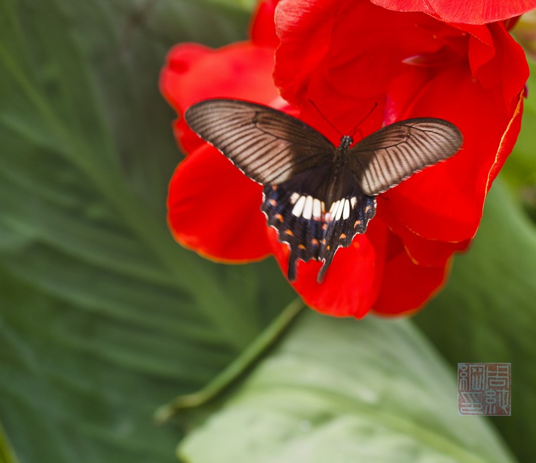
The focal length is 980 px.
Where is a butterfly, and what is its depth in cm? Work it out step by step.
Pixel: (317, 169)
Opposite edges: (189, 125), (454, 153)
Size in pixels = sqrt((454 - 189)^2 + (153 - 125)^2) = 266 px
Actual size: about 7.9 cm
Distance = focal length * actual size / size in pixels = 980 * 7.9 / 266 = 29.1 cm
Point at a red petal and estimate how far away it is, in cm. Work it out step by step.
Pixel: (460, 174)
Opposite edges: (431, 238), (475, 83)
Size in pixels = sqrt((475 - 431)^2 + (238 - 83)^2) = 161 px
Actual size: about 4.5 cm
Distance = focal length * actual size / size in pixels = 980 * 4.5 / 161 = 27.4 cm
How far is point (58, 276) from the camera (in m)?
0.41
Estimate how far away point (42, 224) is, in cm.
39.2
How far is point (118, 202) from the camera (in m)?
0.41
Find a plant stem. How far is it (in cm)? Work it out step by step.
Pixel: (234, 365)
Opposite edges: (158, 423), (303, 306)
Size in pixels = sqrt((303 - 158)^2 + (423 - 306)^2) = 186 px
Actual size: about 6.9 cm
Distance = focal length * actual size / size in pixels = 980 * 6.9 / 186 = 36.4 cm
